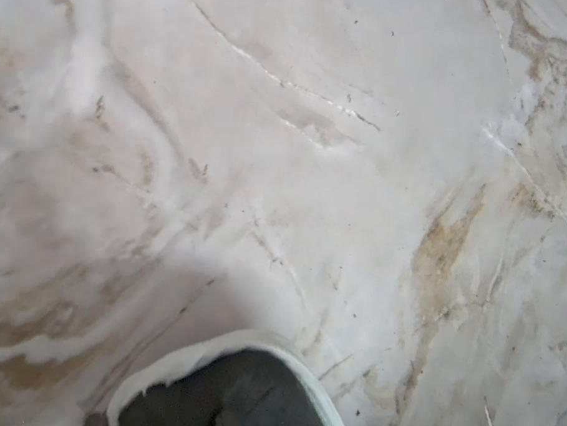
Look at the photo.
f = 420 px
Q: Please report the distance between the lens and the point at (220,51). Report lengths in meters. No need to be exact. Leave out the unit.
A: 0.13
Q: depth from camera for the point at (481,11)
Report lengths in meters. No need to be exact. Leave out the unit.
A: 0.22
Q: How distant is the point at (481,11) from the point at (220,51)? Report lengths in meters. No need to be exact. Leave out the unit.
A: 0.14
Q: From where this photo was taken, how far away is the point at (18,323)? Report lengths in meters. No need to be exact. Leave out the unit.
A: 0.10
Q: camera-to-point at (392,125) minus camera-to-point at (148,345)? Report lengths in meters. No need to be exact. Leave out the unit.
A: 0.06
Q: Work out how far the point at (18,323) is from the point at (247,121). Report lengths in meters. No need to be exact. Leave out the unit.
A: 0.09
